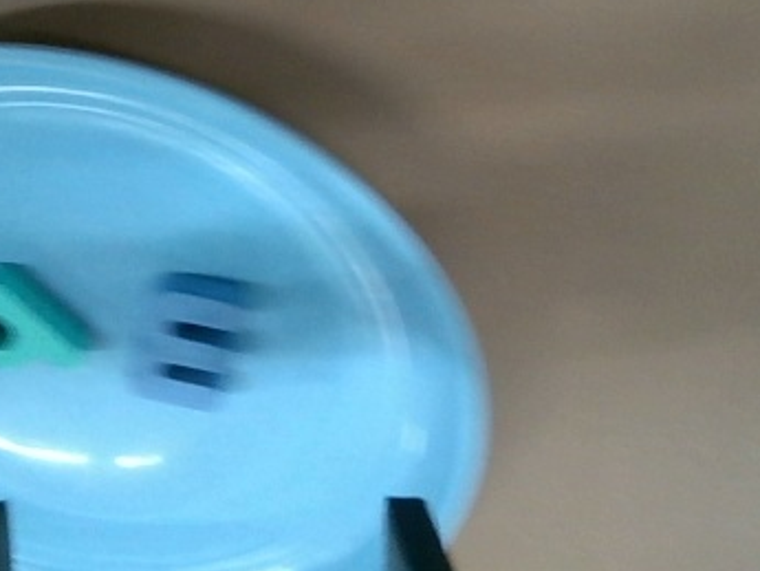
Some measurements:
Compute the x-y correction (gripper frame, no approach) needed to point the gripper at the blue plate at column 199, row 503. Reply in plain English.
Shift 0.005 m to the left and 0.028 m down.
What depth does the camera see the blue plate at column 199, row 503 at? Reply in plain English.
The blue plate sits about 0.244 m away.
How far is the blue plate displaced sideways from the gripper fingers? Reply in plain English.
Probably 0.005 m to the left.
